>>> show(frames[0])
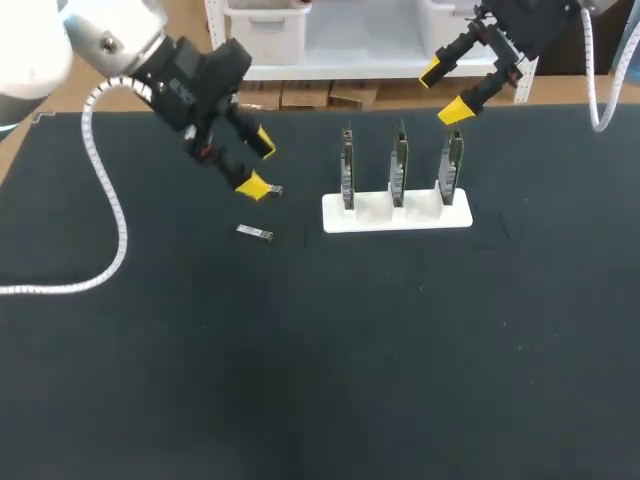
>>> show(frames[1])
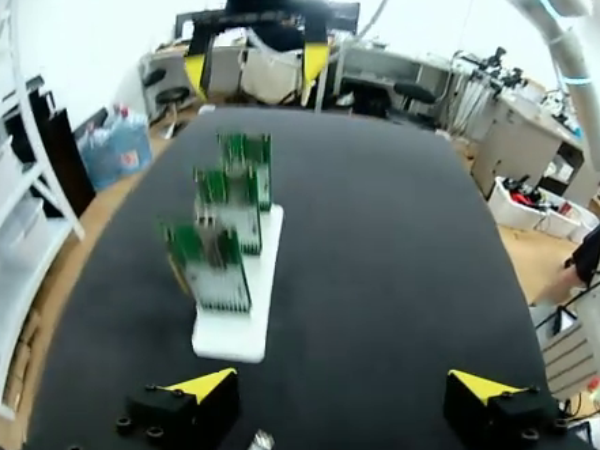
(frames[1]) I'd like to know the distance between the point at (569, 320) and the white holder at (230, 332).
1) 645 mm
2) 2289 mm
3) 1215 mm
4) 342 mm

3)

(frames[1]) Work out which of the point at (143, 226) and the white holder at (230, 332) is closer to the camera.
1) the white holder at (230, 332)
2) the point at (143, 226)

1)

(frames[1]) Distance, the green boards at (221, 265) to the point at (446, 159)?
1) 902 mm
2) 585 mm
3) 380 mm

2)

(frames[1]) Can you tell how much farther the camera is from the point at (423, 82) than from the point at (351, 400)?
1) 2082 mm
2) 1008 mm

1)

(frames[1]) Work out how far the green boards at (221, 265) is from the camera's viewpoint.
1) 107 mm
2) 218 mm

2)

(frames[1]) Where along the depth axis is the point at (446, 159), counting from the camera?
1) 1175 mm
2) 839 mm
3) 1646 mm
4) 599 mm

4)

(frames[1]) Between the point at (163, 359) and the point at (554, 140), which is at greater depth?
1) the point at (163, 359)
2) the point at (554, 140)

2)

